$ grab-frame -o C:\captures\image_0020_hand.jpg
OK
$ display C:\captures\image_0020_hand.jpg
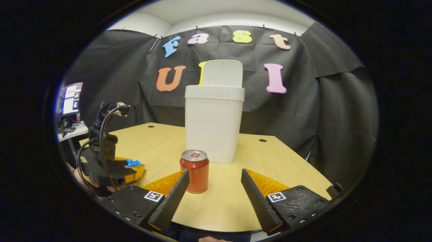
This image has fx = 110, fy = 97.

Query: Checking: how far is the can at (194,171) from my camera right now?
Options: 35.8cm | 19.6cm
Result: 19.6cm
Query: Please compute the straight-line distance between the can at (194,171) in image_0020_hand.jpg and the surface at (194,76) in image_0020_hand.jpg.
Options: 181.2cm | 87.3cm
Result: 87.3cm
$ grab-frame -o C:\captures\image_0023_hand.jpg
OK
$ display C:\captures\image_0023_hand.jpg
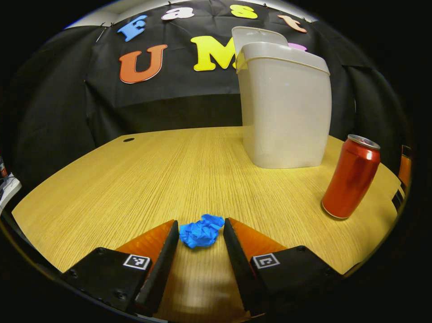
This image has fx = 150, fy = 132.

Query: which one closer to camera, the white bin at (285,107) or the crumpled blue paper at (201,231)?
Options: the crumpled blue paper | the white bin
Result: the crumpled blue paper
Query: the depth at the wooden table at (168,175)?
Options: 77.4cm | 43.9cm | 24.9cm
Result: 24.9cm
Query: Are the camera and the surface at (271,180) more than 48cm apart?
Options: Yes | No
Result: No
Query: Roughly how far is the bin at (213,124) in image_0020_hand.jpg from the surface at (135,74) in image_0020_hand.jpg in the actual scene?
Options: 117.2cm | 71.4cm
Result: 117.2cm
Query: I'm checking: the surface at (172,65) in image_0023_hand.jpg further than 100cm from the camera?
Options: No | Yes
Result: No
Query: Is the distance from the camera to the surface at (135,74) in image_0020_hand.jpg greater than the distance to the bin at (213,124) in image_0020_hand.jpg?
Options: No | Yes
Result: Yes
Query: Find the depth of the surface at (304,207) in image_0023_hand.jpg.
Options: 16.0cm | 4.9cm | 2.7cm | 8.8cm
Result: 16.0cm
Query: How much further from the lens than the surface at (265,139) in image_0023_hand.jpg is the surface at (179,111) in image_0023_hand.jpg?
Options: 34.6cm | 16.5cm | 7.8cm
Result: 34.6cm
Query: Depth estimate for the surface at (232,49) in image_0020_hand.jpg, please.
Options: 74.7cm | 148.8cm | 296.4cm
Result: 74.7cm
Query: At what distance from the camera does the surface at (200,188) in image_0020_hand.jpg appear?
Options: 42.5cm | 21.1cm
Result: 21.1cm
